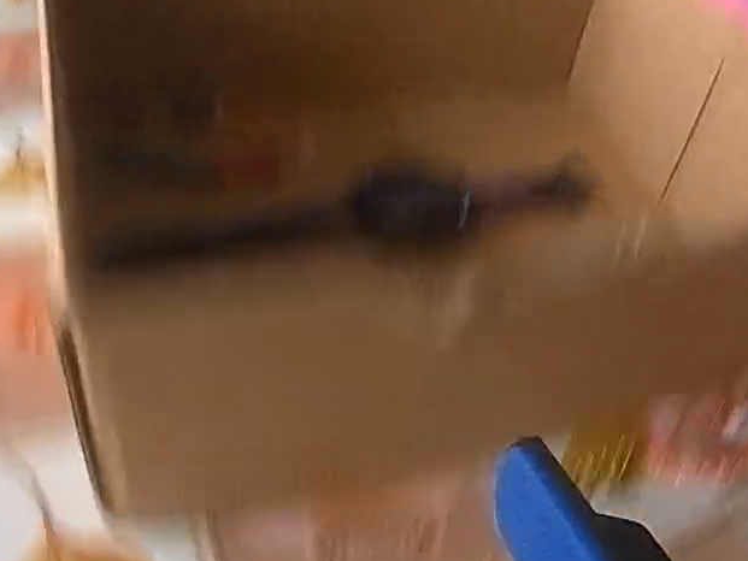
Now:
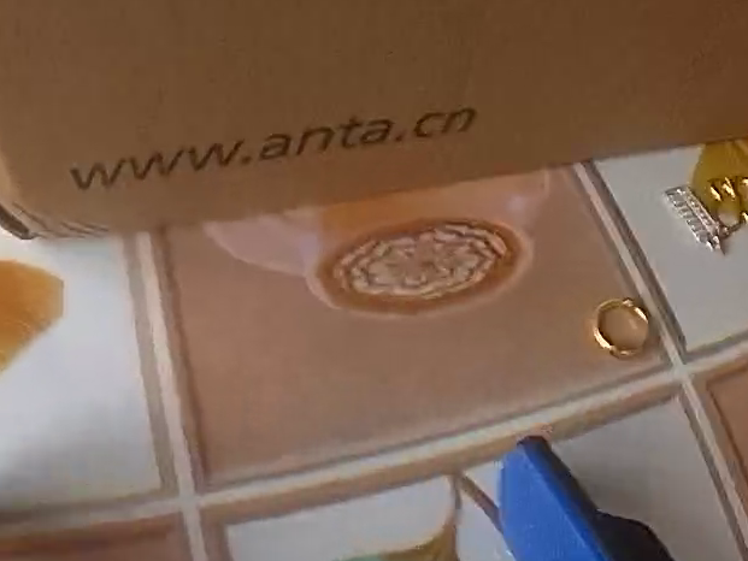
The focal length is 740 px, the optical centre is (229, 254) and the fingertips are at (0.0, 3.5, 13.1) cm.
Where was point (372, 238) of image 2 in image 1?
[345, 525]
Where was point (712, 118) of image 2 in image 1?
[584, 409]
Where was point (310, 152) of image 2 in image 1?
[311, 470]
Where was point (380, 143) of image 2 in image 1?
[353, 471]
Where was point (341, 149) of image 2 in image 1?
[329, 475]
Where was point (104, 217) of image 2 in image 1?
[177, 506]
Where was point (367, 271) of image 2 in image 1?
[342, 547]
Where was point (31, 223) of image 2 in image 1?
[130, 513]
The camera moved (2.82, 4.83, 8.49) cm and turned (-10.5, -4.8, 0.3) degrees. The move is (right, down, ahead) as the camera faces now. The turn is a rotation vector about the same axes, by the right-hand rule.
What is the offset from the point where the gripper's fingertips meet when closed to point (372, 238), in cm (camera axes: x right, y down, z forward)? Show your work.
Same point in image 1: (345, 525)
Lens distortion: too large to triangulate
Depth ≈ 14.7 cm
Right of the camera = (x - centre x) × depth / focal length = (372 - 229) × 14.7 / 740 = 2.8 cm
Down from the camera = (y - centre y) × depth / focal length = (238 - 254) × 14.7 / 740 = -0.3 cm
Offset = (right, down, depth) - fingertips = (2.8, -0.3, 14.7) - (0.0, 3.5, 13.1) = (2.8, -3.8, 1.6) cm
Would the fingertips close on that exact spot? no
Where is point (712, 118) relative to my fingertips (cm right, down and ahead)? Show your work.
Same point in image 1: (584, 409)
Lens distortion: too large to triangulate
Depth ≈ 14.9 cm
Right of the camera ≈ 11.6 cm
Down from the camera ≈ -3.3 cm
Offset = (right, down, depth) - fingertips = (11.6, -3.3, 14.9) - (0.0, 3.5, 13.1) = (11.6, -6.8, 1.8) cm
Would the fingertips close on that exact spot? no
